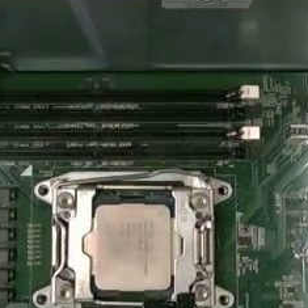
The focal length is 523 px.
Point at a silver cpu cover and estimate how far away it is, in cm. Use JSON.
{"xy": [65, 239], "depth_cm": 26.6}
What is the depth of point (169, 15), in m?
0.18
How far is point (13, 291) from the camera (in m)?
0.27
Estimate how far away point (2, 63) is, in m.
0.27
